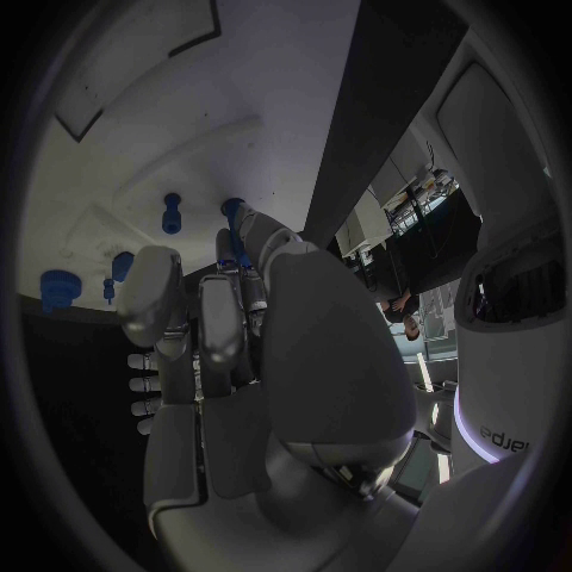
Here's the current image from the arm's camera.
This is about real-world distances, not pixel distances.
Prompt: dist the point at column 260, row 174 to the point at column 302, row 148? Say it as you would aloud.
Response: Thirty-six millimetres

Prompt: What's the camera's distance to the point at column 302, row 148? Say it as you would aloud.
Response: One hundred six millimetres

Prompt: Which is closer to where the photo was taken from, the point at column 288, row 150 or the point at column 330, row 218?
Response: The point at column 288, row 150

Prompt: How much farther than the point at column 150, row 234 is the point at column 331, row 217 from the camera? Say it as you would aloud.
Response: One hundred thirty-one millimetres

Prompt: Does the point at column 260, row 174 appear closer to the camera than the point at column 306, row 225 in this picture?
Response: Yes

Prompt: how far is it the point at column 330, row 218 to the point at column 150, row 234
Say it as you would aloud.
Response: Two hundred forty-one millimetres

